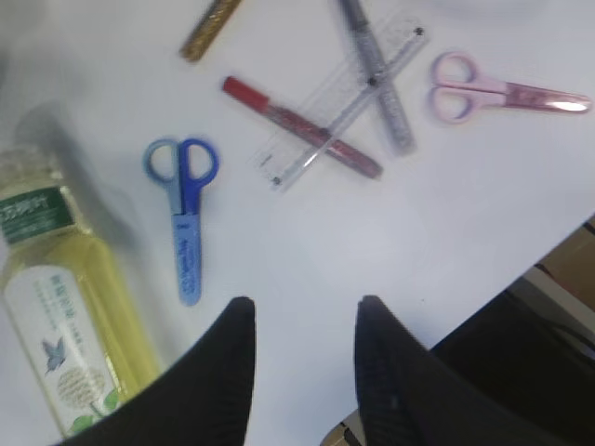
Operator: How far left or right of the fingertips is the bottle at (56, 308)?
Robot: Left: 14.8cm
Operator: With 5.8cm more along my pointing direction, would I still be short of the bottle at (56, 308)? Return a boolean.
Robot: True
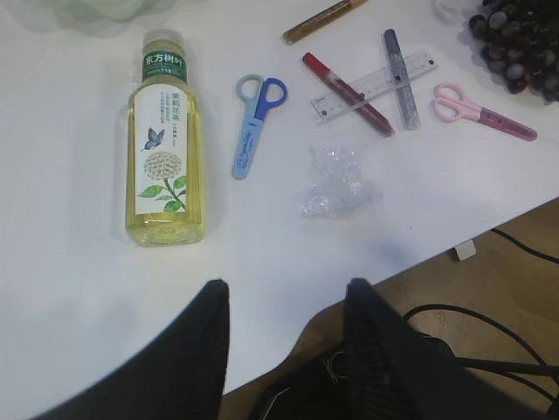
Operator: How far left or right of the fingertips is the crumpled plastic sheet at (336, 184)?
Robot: Right: 5.2cm
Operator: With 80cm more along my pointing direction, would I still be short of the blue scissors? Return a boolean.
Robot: False
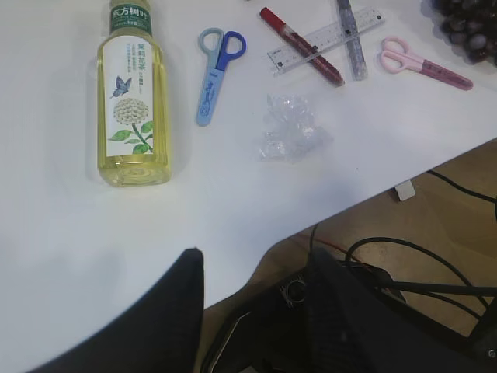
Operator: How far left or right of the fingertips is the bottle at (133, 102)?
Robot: Left: 10.4cm
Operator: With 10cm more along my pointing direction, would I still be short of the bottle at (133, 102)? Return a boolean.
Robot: True
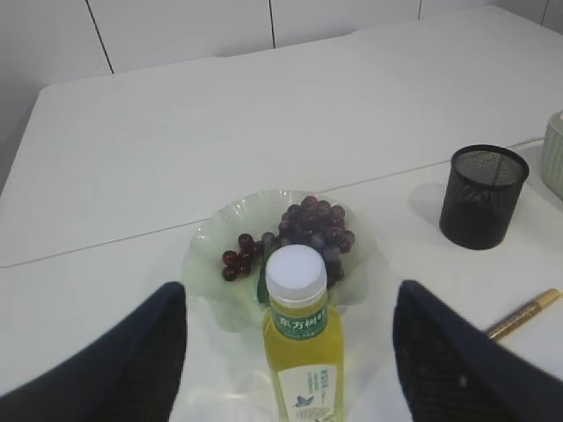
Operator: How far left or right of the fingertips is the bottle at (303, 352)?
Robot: Right: 1.2cm
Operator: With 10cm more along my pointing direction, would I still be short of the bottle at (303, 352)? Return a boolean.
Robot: True
